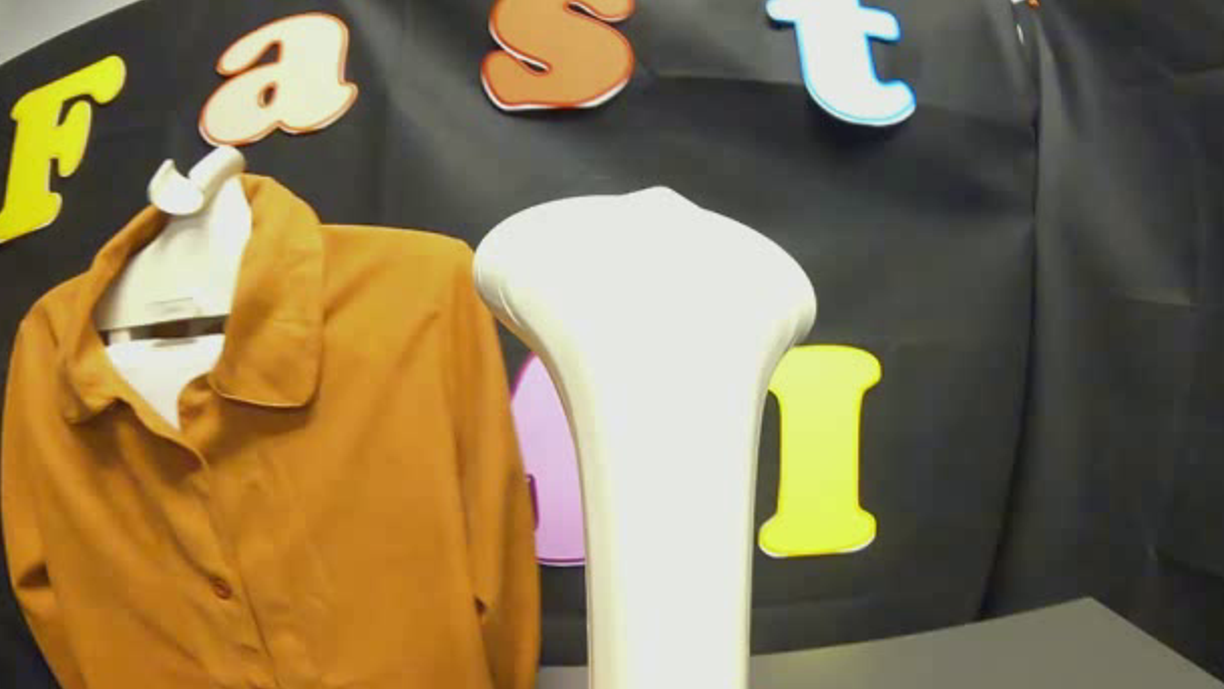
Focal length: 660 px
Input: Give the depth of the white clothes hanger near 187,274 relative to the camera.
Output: 33.3 cm
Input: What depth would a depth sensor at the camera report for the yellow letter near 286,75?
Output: 64.0 cm
